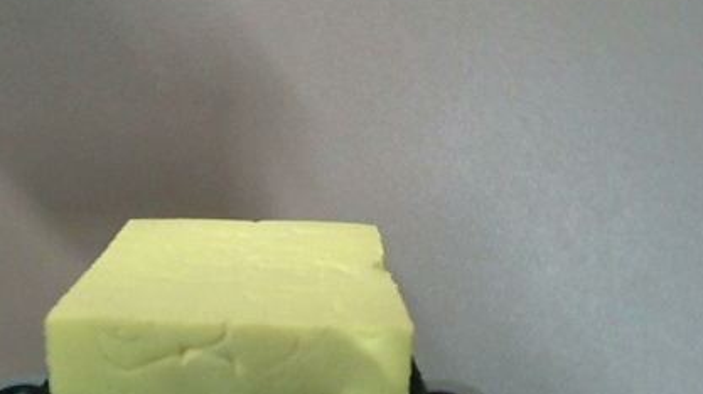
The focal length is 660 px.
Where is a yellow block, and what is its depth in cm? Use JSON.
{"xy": [228, 357], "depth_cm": 11.1}
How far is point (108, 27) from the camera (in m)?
0.223
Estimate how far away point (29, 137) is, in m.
0.230
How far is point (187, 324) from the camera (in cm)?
11.0
